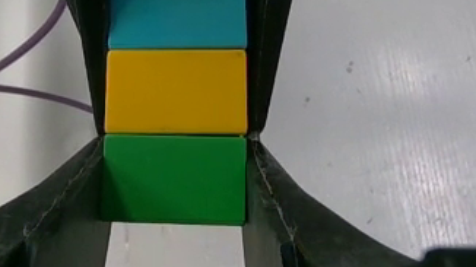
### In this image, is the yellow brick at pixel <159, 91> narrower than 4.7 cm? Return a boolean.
true

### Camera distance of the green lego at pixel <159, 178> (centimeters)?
13 cm

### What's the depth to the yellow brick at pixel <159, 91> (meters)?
0.13 m

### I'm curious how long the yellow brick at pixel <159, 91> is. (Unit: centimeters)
3 cm

